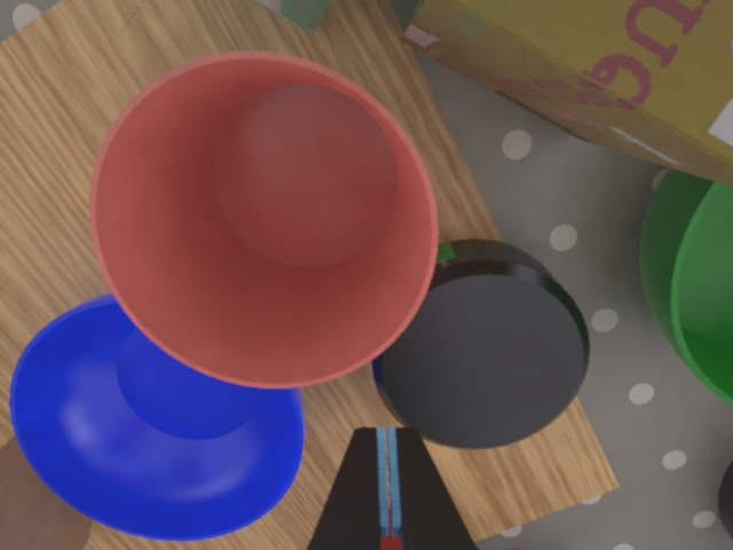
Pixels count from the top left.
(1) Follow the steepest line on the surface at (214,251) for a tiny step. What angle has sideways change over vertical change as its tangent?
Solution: 5°
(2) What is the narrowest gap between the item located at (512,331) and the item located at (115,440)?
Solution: 30 millimeters
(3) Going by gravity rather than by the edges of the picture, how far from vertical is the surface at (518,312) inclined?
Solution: 90°
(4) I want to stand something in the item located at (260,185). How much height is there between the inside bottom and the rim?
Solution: 80 millimeters
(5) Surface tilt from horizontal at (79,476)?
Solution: 77°
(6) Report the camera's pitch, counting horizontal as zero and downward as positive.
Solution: 69°
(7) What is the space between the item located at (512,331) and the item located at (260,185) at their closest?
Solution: 13 millimeters
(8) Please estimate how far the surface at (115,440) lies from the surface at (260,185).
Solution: 142 millimeters
